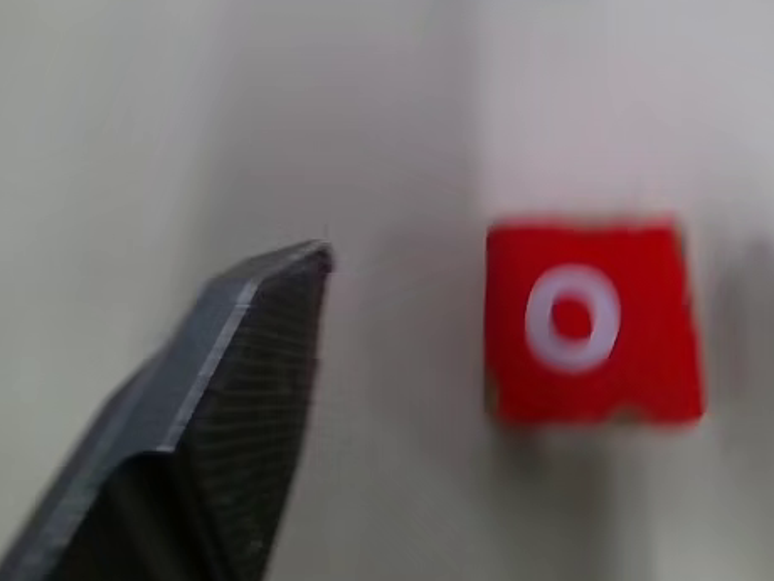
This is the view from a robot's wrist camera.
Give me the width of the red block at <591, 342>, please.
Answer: 3.0cm
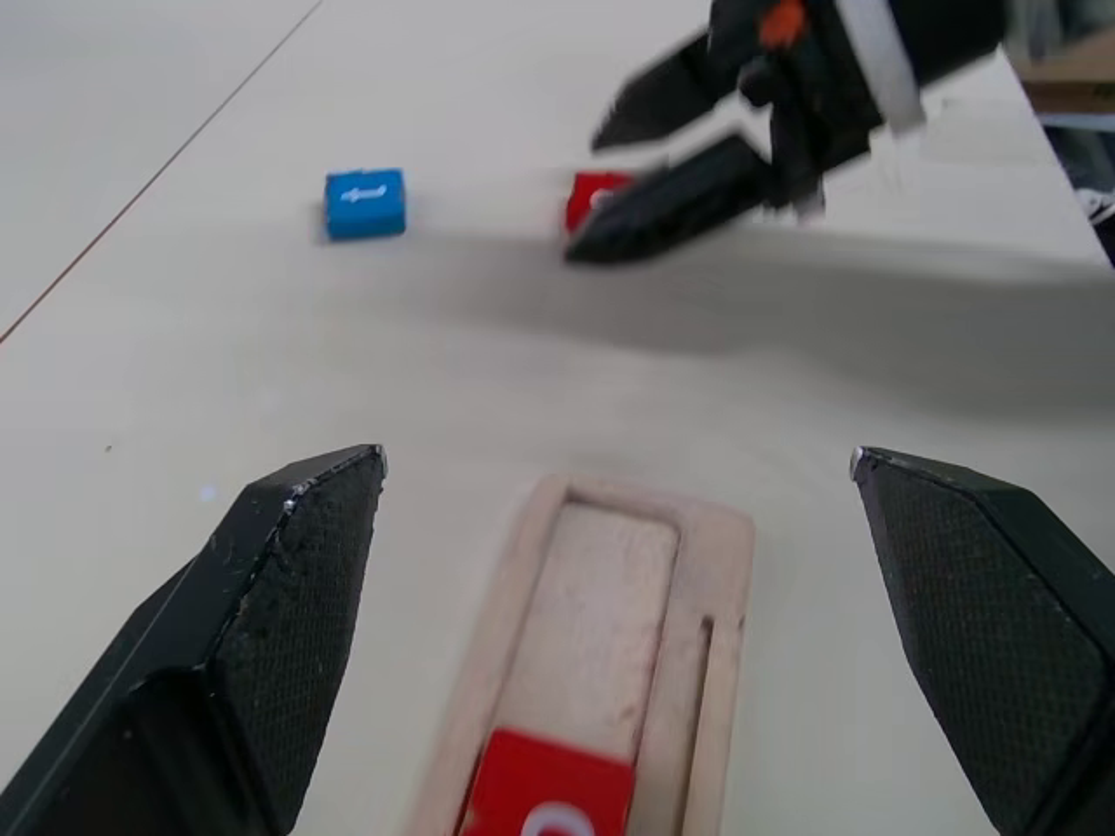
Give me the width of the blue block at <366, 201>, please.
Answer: 2.9cm
